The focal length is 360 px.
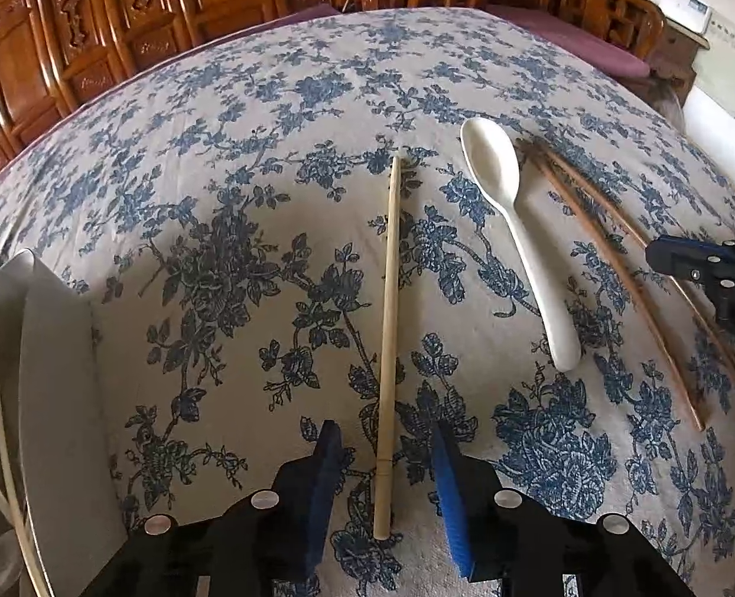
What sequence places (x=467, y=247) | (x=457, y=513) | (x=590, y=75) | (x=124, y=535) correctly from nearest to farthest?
(x=457, y=513)
(x=124, y=535)
(x=467, y=247)
(x=590, y=75)

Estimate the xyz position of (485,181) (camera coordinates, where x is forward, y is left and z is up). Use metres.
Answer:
(0.193, -0.066, 0.068)

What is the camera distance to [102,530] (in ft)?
0.296

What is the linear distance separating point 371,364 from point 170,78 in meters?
0.462

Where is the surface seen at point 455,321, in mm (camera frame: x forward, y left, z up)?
(149, -37, -9)

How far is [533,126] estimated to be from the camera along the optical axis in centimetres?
23.3

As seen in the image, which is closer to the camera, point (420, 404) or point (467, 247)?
point (420, 404)

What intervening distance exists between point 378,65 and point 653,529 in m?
0.394

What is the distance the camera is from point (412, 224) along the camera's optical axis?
0.179 metres

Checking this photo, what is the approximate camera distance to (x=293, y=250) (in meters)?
0.175

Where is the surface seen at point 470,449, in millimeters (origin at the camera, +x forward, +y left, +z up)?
(120, -37, -55)

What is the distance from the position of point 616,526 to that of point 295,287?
0.491 ft

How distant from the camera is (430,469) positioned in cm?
11.8

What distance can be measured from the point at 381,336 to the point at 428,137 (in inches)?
5.78

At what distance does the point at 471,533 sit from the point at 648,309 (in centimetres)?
15.6

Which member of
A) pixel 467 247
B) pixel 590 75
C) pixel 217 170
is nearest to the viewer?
pixel 467 247

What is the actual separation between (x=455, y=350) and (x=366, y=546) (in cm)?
8.3

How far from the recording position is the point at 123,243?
0.627ft

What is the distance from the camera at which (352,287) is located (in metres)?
0.160

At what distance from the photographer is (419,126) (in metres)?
0.230

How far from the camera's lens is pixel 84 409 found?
12.2 centimetres

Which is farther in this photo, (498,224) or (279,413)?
(498,224)

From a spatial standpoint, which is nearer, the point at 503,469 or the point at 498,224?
the point at 503,469
